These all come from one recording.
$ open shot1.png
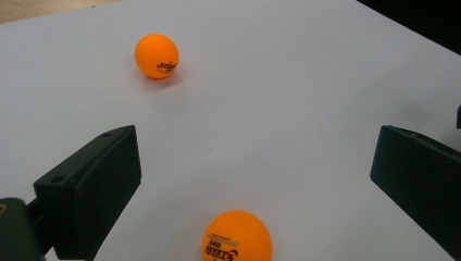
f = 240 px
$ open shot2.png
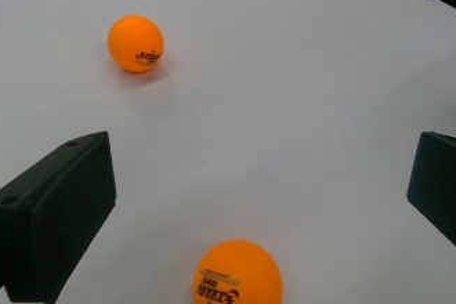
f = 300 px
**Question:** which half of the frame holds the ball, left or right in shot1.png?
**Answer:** left

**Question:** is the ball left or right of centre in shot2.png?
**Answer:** left

